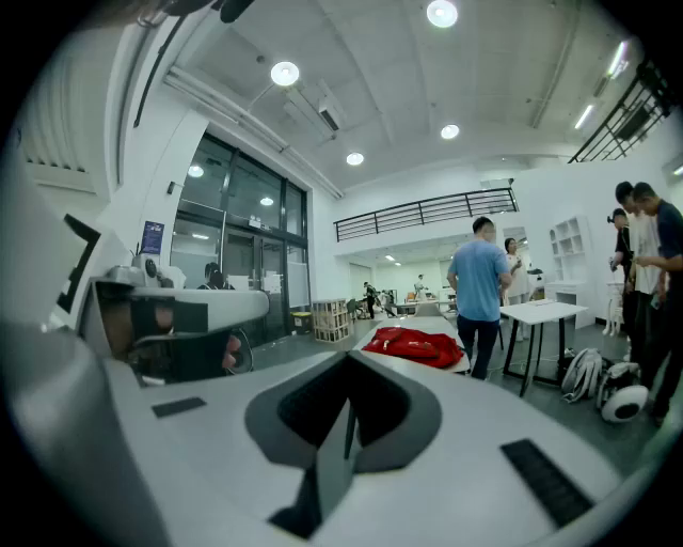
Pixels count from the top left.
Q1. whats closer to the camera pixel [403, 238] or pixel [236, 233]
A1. It looks like pixel [236, 233] is nearer.

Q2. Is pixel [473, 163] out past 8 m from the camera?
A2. No

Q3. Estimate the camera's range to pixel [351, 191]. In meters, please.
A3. Roughly 6.00 m.

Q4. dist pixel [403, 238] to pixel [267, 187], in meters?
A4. Estimated: 4.28 m.

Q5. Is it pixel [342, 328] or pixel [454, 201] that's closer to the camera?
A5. Pixel [342, 328] sits closer.

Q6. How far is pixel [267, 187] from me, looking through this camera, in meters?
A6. Close to 3.85 m.

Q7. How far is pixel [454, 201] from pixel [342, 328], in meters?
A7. ~4.96 m

